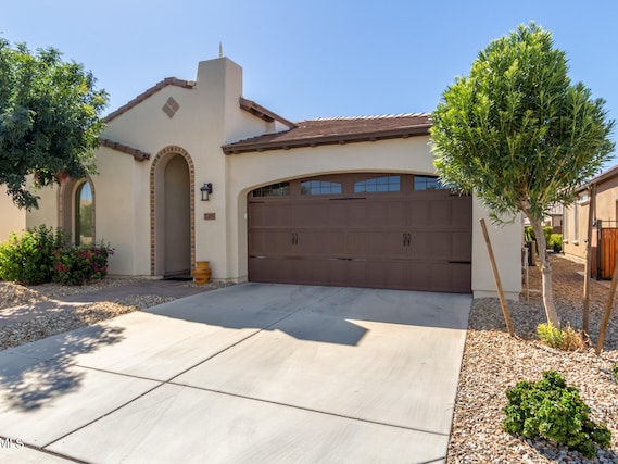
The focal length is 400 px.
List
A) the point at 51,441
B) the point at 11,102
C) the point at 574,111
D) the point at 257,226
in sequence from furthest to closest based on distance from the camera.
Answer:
the point at 257,226, the point at 11,102, the point at 574,111, the point at 51,441

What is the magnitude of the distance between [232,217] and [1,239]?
9060 mm

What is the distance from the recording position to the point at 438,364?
4.50 metres

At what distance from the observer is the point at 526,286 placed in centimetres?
935

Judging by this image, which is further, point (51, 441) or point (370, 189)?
point (370, 189)

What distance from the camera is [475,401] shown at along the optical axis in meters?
3.55

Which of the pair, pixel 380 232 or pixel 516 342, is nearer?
pixel 516 342

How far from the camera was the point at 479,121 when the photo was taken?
4.77 m

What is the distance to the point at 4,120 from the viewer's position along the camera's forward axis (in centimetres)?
709

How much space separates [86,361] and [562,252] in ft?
83.4

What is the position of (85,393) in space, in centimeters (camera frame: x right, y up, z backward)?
(-213, -154, -370)

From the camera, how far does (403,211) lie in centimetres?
918

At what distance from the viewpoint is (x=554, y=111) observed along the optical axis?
4.57m

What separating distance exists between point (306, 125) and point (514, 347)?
967 centimetres

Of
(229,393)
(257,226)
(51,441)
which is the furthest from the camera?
(257,226)

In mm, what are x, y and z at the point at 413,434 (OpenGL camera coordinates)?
(793, -1542, -3057)

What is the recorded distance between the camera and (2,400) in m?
3.56

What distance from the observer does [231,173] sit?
10466mm

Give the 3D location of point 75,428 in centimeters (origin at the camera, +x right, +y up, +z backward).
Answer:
(-185, -156, -308)

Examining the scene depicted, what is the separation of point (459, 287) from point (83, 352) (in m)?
7.28

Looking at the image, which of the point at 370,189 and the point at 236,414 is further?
the point at 370,189

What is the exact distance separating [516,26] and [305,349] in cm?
476

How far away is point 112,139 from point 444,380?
37.1 feet
